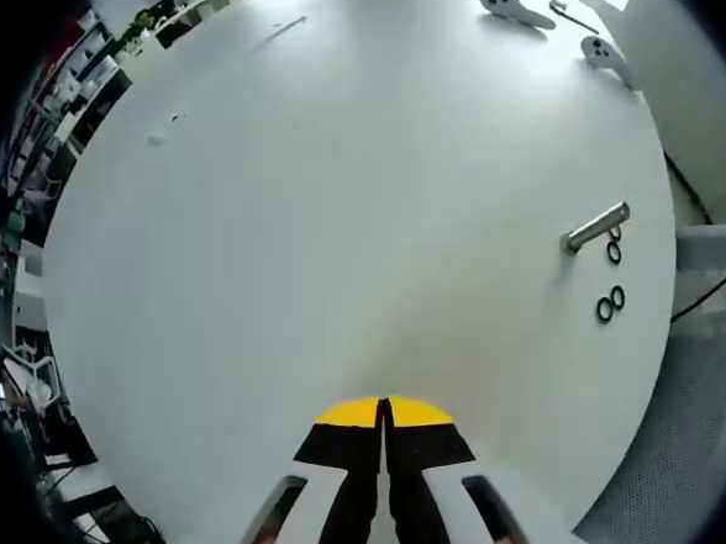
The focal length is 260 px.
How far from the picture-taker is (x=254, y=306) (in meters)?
0.151

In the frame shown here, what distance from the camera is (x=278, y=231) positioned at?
160 millimetres

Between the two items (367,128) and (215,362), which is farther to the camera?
(367,128)

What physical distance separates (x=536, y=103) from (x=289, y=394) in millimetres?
309

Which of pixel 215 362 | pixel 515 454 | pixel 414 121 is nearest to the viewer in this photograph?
pixel 515 454

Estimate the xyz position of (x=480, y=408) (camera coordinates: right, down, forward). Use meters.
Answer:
(0.066, 0.077, 0.122)

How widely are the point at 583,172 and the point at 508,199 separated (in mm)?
91

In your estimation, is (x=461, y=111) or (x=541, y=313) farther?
(x=461, y=111)

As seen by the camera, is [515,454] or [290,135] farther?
[290,135]

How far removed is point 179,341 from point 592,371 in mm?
291

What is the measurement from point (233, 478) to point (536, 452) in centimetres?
20.8

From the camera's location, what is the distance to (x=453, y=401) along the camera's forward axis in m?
0.125

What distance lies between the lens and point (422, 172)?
157 mm

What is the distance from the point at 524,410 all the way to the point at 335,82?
29.1 centimetres

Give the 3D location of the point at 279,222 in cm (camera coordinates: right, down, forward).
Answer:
(-5.4, -3.2, 16.1)

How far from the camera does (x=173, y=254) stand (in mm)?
170

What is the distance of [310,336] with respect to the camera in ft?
0.470

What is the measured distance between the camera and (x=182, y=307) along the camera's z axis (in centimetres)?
15.9

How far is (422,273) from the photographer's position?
5.63 inches

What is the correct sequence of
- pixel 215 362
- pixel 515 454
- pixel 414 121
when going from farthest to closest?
1. pixel 414 121
2. pixel 215 362
3. pixel 515 454

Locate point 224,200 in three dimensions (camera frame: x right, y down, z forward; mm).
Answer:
(-106, -55, 173)

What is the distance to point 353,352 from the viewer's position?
0.138m

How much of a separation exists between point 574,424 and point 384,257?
0.564 feet
